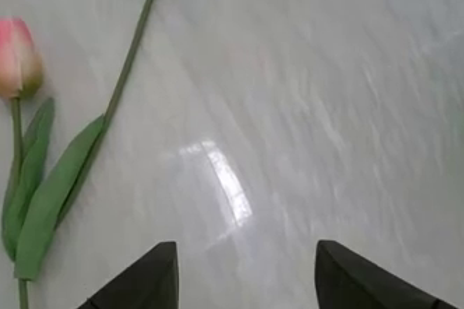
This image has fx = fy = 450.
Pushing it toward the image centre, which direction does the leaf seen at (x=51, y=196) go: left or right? right
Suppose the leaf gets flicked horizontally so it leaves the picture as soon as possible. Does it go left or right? left
